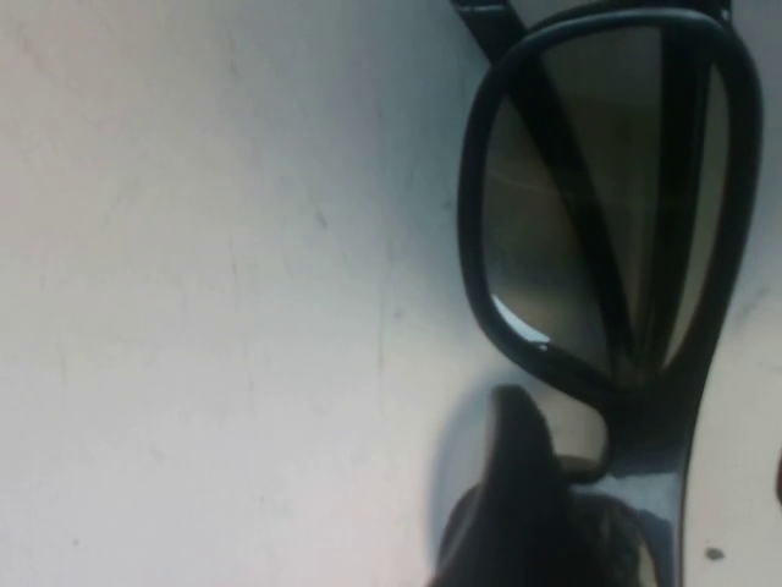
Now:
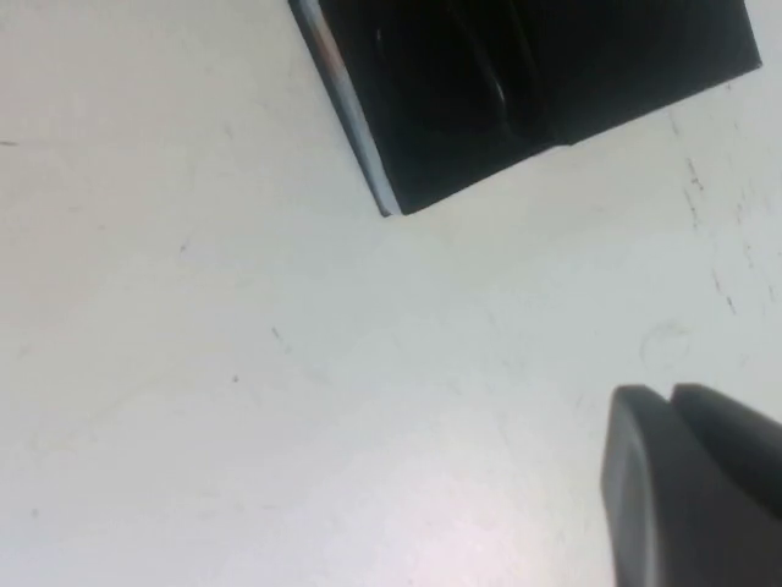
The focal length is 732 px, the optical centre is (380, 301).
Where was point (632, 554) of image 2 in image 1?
on the gripper
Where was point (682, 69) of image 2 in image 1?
out of view
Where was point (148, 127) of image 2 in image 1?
out of view
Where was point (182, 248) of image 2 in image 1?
out of view
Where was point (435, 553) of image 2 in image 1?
[151, 484]
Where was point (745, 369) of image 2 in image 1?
out of view
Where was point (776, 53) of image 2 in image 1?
out of view
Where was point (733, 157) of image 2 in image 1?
out of view
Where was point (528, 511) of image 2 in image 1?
[365, 486]
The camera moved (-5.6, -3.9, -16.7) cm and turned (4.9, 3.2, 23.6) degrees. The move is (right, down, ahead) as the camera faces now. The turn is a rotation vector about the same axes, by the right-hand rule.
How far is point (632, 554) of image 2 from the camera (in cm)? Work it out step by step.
Same point in image 1: it moves with the camera, so can't triangulate
Depth by eye ≈ 10.4 cm
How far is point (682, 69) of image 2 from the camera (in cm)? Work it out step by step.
Same point in image 1: out of view, so can't triangulate
Depth by eye ≈ 24.0 cm
